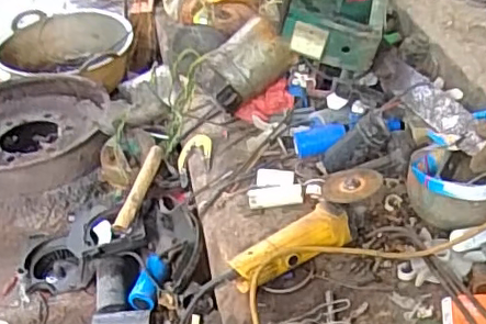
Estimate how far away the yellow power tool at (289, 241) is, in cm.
102.1
